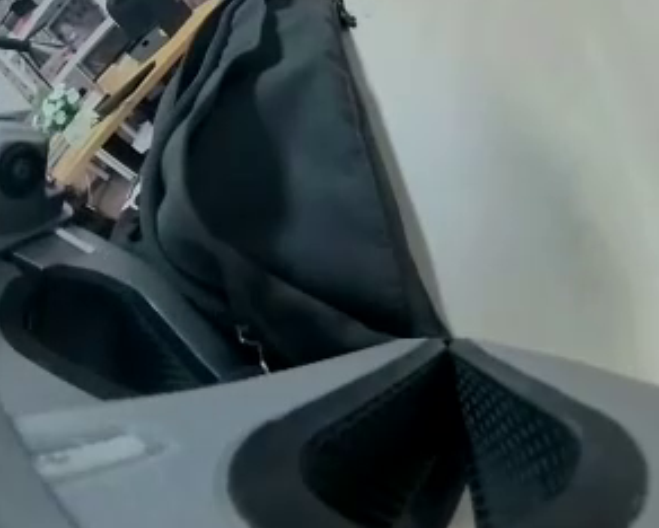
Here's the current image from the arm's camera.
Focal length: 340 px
Would you say pixel column 558, row 104 or pixel column 170, row 41 is farther from the camera?

pixel column 170, row 41

Kindly provide the distance between pixel column 447, row 156 and pixel column 581, row 32. Answer in millimeters. Just the number.

130

Is pixel column 508, row 274 more than 200 mm from where the picture was taken? Answer yes or no.

No.

So how far away from us is pixel column 447, row 156 in this picture, in millimeters? Just the number.

176

Distance between pixel column 558, row 104 and pixel column 592, row 1 please
Answer in millimeters. Just the number.

114

